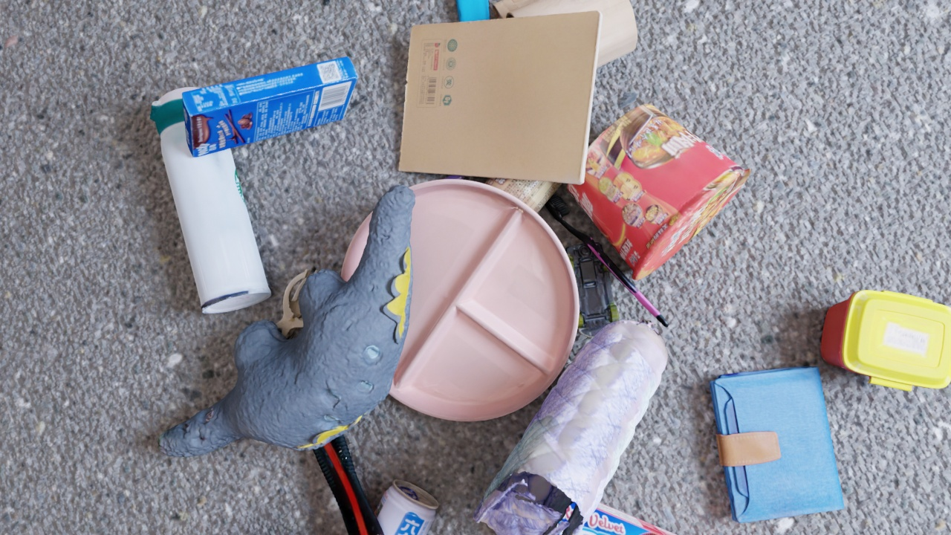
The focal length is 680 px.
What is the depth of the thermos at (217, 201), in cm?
68.3
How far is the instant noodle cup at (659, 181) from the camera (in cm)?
62.2
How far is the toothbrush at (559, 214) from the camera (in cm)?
63.0
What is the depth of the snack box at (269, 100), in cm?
64.7
